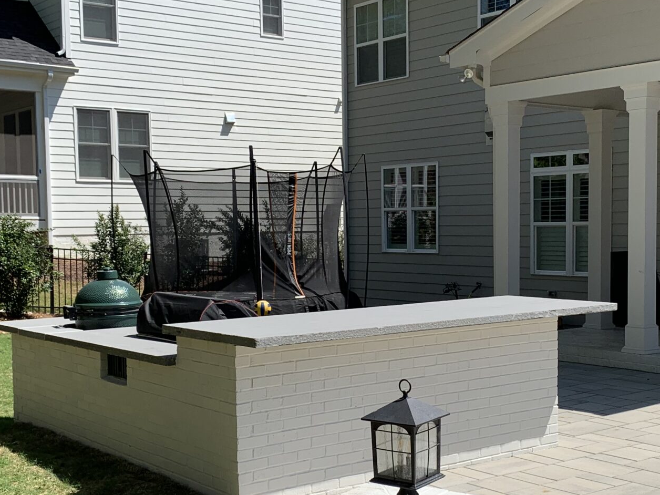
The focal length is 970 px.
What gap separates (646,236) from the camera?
32.7ft

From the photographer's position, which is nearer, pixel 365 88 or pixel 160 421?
pixel 160 421

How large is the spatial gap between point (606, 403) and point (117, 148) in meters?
14.2

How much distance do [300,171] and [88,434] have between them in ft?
53.6

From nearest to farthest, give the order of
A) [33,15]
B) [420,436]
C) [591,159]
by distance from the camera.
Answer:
[420,436], [591,159], [33,15]

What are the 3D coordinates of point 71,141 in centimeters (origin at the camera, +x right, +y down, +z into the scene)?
(-518, -210, 1985)

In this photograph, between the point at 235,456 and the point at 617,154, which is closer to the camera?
the point at 235,456

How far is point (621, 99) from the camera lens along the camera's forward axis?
11700 mm

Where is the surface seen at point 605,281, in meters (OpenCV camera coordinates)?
(3.49, 0.44, 12.07)

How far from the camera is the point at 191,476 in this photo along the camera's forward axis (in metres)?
5.78

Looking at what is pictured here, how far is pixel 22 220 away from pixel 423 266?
6.32 m

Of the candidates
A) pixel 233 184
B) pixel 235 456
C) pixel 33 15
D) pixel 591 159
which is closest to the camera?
pixel 235 456

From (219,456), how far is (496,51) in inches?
291

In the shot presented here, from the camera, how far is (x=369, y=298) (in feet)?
57.1

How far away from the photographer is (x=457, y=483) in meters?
5.83

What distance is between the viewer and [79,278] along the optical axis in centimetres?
1849

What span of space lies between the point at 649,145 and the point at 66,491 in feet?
22.4

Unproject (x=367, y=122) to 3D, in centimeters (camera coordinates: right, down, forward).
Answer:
(66, -218, 1705)

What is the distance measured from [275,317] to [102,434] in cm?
171

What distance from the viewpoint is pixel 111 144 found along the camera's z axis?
20.3m

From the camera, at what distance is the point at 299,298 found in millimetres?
8307

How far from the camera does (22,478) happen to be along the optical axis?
623 cm

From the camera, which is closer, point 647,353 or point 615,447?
point 615,447
